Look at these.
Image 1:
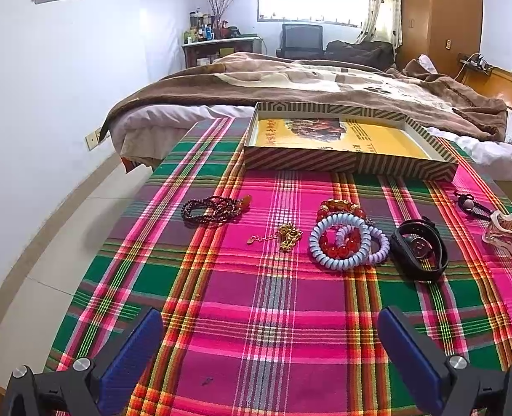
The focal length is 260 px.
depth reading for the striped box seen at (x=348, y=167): 33.0 centimetres.
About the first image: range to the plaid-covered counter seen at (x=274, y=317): 17.7 centimetres.
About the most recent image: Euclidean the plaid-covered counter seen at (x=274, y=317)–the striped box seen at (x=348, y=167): 23.2 centimetres.
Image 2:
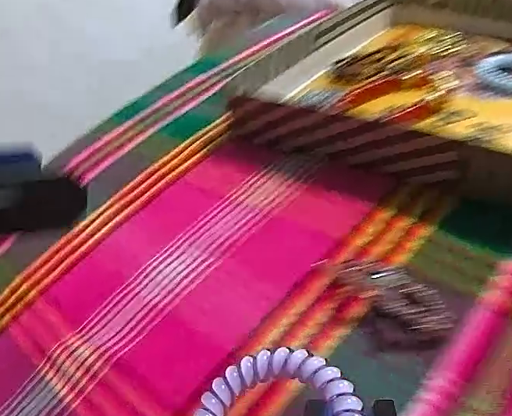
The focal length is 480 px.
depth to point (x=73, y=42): 127.9 centimetres.
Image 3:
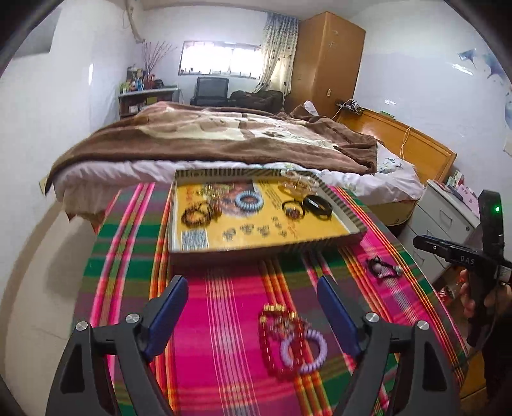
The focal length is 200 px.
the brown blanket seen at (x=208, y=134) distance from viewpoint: 85.7 centimetres.
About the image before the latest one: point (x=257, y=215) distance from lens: 23.3 centimetres.
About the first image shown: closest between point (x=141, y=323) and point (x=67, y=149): Point (x=141, y=323).
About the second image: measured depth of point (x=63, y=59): 127.3 centimetres.
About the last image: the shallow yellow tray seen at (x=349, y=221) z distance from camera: 36.0 centimetres.
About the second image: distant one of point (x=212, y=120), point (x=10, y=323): Point (x=212, y=120).
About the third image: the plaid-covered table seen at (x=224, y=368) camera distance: 15.2 centimetres.
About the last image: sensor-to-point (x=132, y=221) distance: 28.7 centimetres.
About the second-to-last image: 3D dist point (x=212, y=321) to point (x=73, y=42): 132.4 centimetres.
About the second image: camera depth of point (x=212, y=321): 18.8 centimetres.
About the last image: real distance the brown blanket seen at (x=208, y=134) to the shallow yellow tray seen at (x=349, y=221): 76.8 centimetres.
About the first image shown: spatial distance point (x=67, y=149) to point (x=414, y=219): 152.4 centimetres.
